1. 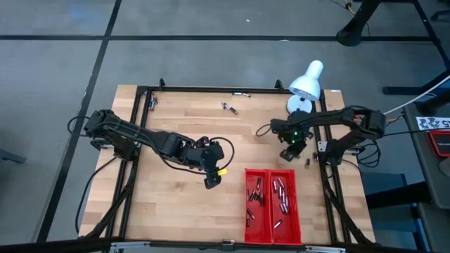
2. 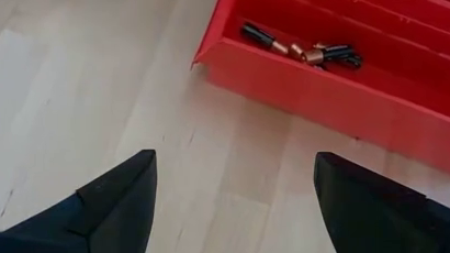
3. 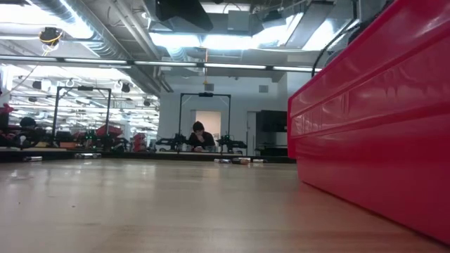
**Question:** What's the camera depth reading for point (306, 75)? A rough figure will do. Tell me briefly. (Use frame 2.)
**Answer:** It's about 25 cm away.

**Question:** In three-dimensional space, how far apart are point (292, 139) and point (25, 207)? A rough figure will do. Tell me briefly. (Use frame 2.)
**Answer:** Best guess: 24 cm.

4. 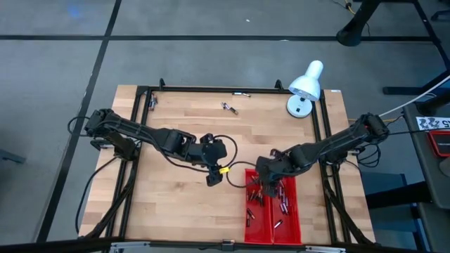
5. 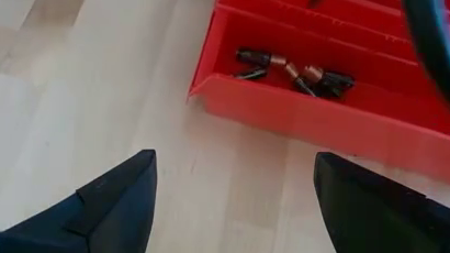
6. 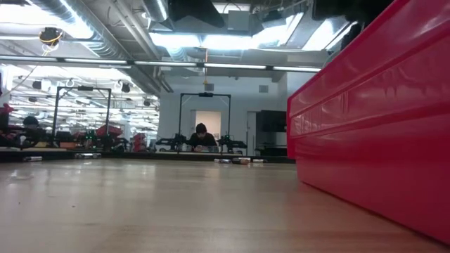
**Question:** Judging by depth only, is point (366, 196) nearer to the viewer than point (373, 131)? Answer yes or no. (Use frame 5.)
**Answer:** yes

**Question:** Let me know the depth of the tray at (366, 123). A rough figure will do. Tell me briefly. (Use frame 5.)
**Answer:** 26 cm from the camera.

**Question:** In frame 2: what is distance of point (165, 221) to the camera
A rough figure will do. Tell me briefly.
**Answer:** Approximately 30 cm.

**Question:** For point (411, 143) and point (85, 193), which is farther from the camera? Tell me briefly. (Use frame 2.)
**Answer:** Point (411, 143) is the more distant one.

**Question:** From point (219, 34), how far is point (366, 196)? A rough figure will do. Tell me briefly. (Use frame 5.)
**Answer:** Roughly 25 cm.

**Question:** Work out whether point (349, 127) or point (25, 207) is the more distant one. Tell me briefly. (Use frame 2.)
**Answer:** Point (349, 127) is deeper.

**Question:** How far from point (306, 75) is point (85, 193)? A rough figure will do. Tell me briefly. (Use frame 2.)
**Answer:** roughly 20 cm

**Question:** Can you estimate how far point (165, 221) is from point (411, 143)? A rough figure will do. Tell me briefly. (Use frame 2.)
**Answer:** Around 22 cm.

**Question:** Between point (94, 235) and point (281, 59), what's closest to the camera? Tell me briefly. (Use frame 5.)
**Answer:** Point (94, 235) sits closer.

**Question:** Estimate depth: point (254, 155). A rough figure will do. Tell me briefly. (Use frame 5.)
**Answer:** Point (254, 155) sits about 33 cm away.

